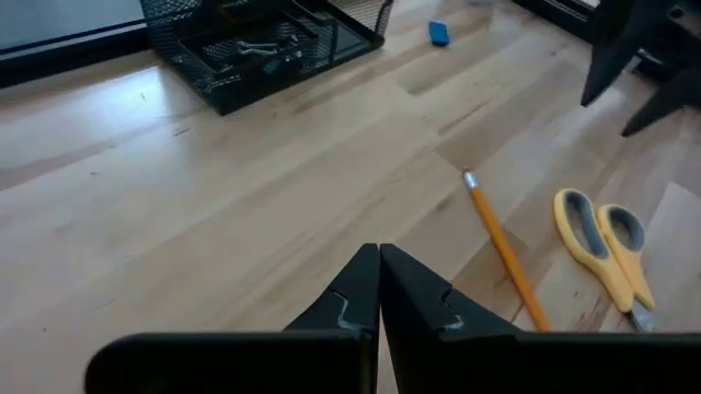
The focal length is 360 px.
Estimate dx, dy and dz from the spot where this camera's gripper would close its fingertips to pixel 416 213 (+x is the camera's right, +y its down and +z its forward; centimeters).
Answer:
(3.7, -0.9, 15.0)

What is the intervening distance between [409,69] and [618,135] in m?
0.23

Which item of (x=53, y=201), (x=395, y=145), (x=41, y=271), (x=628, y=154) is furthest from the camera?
(x=628, y=154)

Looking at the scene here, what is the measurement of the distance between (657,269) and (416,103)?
0.24 metres

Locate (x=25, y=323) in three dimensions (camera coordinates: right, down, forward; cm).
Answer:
(-16.2, 6.1, 17.5)

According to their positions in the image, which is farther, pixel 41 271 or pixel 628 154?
pixel 628 154

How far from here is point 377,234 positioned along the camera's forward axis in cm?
24.2

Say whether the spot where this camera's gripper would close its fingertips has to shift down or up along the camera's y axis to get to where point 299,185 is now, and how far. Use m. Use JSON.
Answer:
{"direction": "up", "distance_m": 0.029}

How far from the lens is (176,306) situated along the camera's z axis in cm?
19.2

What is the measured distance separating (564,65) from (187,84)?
0.44m

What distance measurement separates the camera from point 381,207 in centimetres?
25.7

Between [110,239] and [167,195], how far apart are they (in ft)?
0.14

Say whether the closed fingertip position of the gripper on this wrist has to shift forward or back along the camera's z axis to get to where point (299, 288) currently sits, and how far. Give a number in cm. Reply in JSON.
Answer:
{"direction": "forward", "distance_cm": 10.1}

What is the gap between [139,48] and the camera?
31.0 centimetres

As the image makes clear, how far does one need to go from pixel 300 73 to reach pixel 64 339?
252 millimetres

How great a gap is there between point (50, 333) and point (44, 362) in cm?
1.4

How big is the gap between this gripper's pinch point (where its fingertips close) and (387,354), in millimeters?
110

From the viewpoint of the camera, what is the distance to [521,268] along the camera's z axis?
0.808ft

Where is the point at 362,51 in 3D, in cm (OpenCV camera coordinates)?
(1.0, -15.4, 36.7)

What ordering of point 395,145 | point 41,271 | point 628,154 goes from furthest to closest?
point 628,154, point 395,145, point 41,271

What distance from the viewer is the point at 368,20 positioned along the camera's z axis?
0.40 meters

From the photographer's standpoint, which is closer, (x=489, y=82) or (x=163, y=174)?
(x=163, y=174)

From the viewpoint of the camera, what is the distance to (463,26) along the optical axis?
1.497 feet

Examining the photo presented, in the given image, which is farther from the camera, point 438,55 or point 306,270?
point 438,55

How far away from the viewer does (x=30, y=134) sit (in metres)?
0.24

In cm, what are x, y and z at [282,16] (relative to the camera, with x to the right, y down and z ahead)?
(-6.3, -16.4, 31.6)

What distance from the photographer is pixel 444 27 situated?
42.6cm
